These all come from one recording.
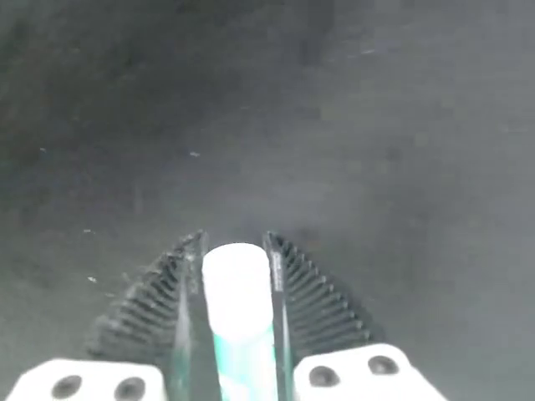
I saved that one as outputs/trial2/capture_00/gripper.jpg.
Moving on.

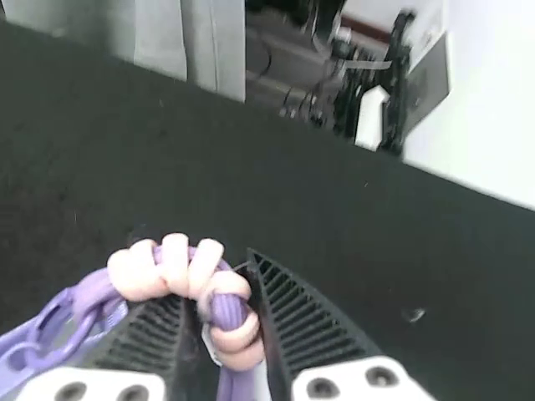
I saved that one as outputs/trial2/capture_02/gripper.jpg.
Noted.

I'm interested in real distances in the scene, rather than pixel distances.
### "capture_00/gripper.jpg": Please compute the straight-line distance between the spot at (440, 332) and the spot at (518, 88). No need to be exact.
Around 121 mm.

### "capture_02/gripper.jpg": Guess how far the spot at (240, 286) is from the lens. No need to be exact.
Around 111 mm.

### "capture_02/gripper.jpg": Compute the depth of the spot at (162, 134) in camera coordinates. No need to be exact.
Around 370 mm.

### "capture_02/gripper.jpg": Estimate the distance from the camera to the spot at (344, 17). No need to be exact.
Around 1570 mm.

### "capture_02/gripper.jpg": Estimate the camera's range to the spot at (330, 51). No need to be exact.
Around 1502 mm.

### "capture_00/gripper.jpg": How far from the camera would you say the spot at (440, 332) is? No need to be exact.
Around 192 mm.

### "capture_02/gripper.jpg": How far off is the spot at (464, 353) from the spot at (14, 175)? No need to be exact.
Around 423 mm.

